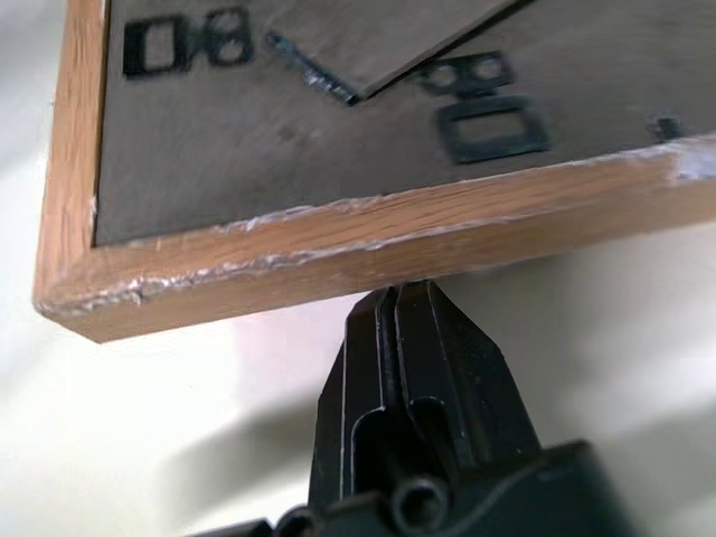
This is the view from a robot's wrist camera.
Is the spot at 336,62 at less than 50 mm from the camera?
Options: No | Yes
No
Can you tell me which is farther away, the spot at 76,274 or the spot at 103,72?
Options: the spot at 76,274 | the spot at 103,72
the spot at 103,72
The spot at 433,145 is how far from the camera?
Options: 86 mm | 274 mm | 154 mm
86 mm
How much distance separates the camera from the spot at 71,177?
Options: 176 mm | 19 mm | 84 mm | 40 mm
84 mm
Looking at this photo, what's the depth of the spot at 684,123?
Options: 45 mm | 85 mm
85 mm
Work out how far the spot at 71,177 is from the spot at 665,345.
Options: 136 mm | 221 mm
136 mm
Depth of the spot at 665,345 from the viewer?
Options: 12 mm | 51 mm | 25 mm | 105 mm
105 mm
